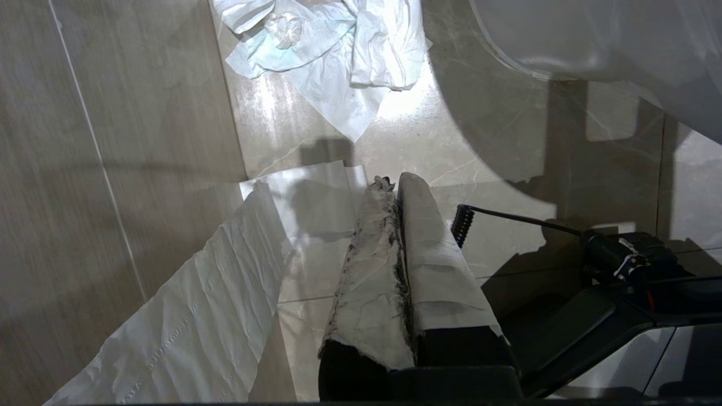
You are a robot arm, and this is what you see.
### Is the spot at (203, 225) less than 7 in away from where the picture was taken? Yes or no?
No.

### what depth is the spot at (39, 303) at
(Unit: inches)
8.3 in.

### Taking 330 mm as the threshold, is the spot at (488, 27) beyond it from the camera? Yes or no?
Yes.

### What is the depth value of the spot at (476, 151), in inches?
22.9 in.

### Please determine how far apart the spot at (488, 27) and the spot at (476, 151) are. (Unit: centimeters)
17.9 cm.

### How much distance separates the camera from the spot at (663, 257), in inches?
17.5 in.

